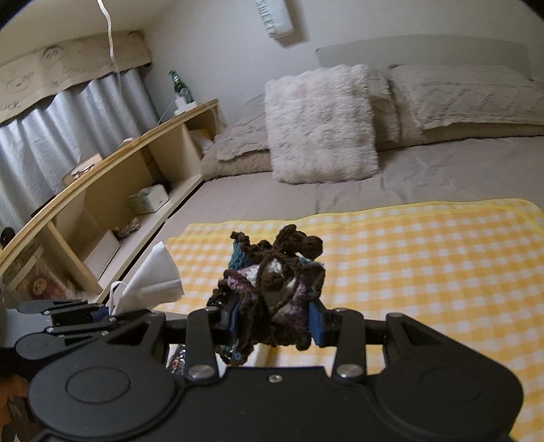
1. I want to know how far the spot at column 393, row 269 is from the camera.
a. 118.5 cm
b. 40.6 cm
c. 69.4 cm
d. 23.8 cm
b
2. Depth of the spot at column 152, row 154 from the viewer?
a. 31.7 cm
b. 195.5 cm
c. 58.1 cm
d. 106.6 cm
d
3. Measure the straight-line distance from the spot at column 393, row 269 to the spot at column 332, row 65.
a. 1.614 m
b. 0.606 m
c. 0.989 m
c
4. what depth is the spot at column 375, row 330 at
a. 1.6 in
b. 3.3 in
b
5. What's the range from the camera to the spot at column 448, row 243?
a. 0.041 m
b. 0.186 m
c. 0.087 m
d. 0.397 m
d
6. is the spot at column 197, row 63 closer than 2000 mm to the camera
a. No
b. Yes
b
